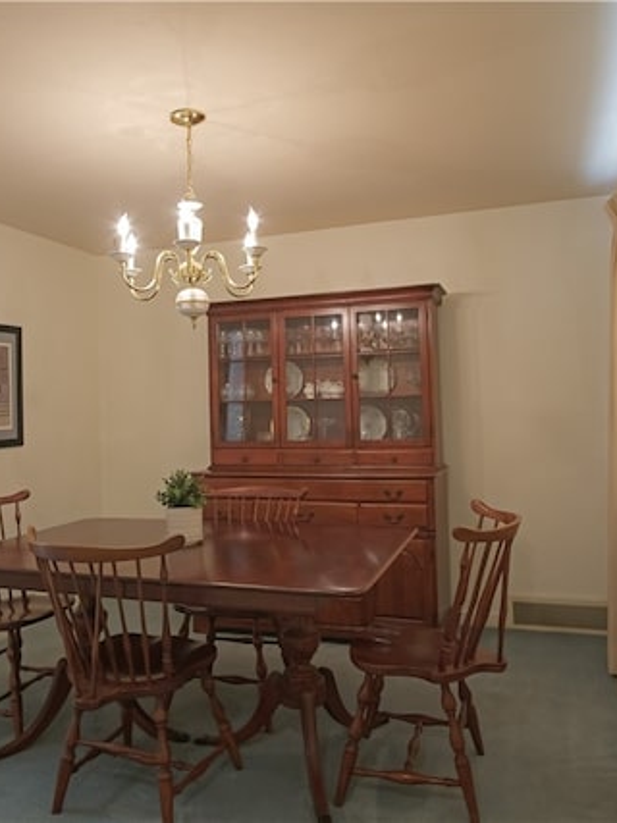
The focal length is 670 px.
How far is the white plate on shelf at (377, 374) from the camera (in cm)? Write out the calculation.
Endpoints: (375, 357), (375, 396)
Physical span ≈ 22.5 cm
Span in the image = 396 − 357 = 39 px
Depth = focal length × physical span ÷ span in the image = 670 × 22.5 ÷ 39 = 386.5 cm
